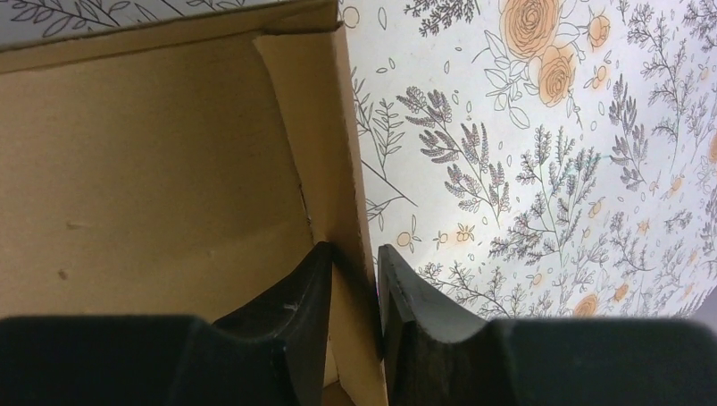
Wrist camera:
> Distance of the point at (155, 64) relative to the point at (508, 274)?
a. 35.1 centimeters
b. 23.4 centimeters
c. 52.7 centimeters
b
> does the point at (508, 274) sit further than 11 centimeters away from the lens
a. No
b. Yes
b
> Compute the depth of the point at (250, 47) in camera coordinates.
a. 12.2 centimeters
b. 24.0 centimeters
a
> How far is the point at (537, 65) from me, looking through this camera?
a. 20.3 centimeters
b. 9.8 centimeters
a
